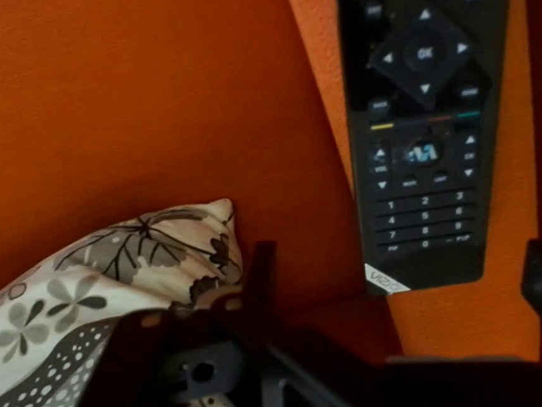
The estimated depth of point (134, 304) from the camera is 35.5 centimeters.
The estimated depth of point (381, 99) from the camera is 16.4 centimeters.
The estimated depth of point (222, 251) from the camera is 42.3 centimeters.
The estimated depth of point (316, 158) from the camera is 44.3 centimeters.
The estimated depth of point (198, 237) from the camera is 41.6 centimeters.
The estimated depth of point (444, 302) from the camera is 26.2 centimeters.
